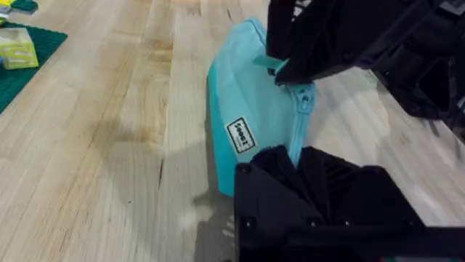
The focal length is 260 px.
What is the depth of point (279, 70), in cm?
19.6
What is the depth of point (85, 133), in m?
0.249
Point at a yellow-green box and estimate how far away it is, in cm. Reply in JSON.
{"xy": [16, 48], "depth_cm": 26.5}
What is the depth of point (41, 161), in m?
0.218
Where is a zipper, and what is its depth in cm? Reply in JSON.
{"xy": [299, 120], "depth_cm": 18.9}
